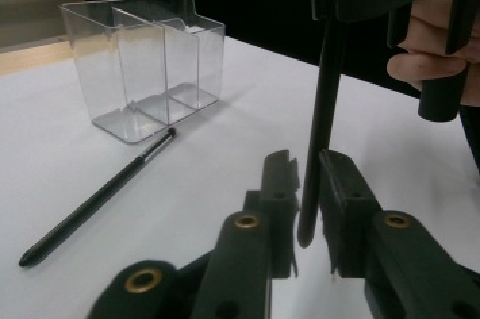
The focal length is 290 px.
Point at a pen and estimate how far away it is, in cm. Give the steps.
Position in the image: (98, 198)
Edges: (23, 265), (176, 134)
Size in pixels = √((176 − 23)² + (265 − 134)²) = 201 px
True size ≈ 14.8 cm
Distance from the camera = focal length × true size ÷ size in pixels = 290 × 14.8 ÷ 201 = 21.4 cm
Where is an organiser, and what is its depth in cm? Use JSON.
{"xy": [142, 61], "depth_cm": 22.5}
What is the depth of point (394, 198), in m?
0.265
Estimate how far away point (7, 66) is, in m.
0.358
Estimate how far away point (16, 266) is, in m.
0.162
